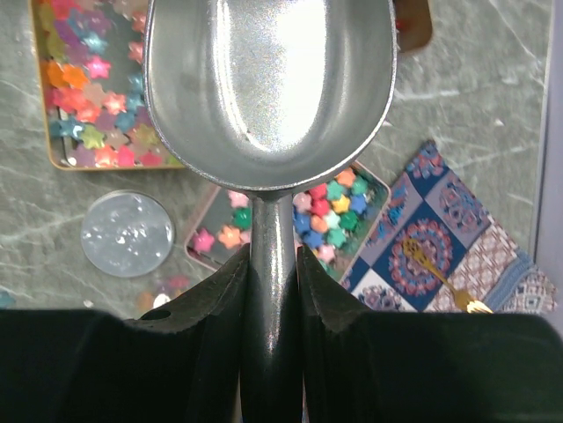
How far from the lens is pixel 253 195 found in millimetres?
120

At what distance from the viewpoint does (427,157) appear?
17.61 inches

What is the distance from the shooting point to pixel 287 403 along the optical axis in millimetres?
101

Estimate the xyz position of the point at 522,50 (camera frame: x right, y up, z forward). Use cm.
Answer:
(33.3, 22.5, 48.5)

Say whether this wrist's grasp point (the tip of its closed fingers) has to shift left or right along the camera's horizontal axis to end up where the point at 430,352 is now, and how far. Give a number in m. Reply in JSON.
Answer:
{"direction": "right", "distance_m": 0.018}

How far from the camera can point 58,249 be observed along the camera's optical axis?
1.077 ft

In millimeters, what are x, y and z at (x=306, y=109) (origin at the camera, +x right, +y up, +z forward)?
(7, 39, 134)

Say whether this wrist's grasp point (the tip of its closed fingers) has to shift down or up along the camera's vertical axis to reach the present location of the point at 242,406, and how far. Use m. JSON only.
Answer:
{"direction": "down", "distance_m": 0.041}

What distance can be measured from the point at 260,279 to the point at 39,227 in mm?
304

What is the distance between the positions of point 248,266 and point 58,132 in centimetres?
27.7

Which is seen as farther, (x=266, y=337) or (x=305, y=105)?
(x=305, y=105)

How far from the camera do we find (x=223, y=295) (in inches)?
3.54

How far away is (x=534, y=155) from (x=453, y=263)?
8.38 inches

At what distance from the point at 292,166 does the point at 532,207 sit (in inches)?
22.31

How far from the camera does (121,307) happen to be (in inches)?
14.04

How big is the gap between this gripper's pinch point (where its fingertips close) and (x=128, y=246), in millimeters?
242

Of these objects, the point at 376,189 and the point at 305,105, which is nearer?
the point at 305,105

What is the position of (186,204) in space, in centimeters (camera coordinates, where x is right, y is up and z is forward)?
(-10.6, 0.5, 36.2)

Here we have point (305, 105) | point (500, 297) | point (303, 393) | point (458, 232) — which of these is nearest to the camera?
point (303, 393)

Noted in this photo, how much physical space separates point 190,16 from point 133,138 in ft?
0.737

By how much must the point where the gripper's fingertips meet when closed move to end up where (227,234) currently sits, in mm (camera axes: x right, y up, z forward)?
(-59, -8, 217)

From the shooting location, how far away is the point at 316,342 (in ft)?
0.215

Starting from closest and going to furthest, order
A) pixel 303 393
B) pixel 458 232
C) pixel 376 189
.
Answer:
pixel 303 393 < pixel 376 189 < pixel 458 232

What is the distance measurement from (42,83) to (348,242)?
0.333m

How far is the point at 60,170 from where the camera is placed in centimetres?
31.9

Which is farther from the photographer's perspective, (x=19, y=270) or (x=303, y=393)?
(x=19, y=270)

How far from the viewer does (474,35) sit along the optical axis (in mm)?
453
